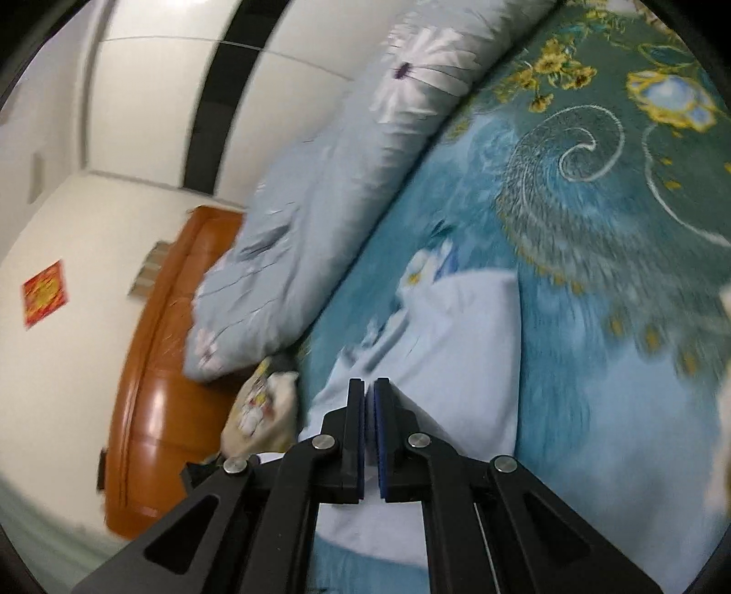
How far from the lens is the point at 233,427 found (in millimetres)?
594

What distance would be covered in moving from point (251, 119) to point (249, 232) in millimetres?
908

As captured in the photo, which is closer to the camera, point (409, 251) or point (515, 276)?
point (515, 276)

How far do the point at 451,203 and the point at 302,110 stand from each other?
4.735 feet

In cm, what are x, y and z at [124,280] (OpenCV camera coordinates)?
(-126.8, -17.8, 107.4)

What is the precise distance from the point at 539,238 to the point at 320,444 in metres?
0.189

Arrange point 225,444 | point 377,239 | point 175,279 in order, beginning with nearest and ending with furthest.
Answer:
1. point 377,239
2. point 225,444
3. point 175,279

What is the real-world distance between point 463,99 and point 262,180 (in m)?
1.218

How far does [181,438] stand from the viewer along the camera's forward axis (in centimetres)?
75.6

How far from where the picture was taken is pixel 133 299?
106.3 centimetres

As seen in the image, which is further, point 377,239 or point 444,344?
point 377,239

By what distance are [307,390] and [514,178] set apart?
0.523 meters

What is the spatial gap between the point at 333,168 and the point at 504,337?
1.664 ft

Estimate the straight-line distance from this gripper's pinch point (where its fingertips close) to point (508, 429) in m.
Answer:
0.096

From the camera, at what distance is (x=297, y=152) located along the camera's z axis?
3.833 ft

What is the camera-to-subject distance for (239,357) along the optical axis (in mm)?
731

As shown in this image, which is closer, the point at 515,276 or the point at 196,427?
the point at 515,276

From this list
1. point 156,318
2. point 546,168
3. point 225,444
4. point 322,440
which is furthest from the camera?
point 156,318

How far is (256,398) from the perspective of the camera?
609mm

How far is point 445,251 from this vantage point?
26.8 cm

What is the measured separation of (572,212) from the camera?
0.464ft

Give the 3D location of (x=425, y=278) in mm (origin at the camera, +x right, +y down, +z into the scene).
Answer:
(64, -37, 291)

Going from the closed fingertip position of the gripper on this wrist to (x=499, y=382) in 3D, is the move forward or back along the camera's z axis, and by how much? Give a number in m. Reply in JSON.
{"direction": "forward", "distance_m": 0.027}

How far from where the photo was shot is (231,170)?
1482 millimetres

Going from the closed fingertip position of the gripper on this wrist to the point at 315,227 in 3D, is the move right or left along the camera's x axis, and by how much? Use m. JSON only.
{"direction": "left", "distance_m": 0.101}

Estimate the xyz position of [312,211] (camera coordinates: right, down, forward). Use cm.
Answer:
(-11.9, -23.4, 60.6)

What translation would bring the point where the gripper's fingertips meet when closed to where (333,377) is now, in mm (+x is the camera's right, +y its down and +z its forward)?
(-44, 52, 253)
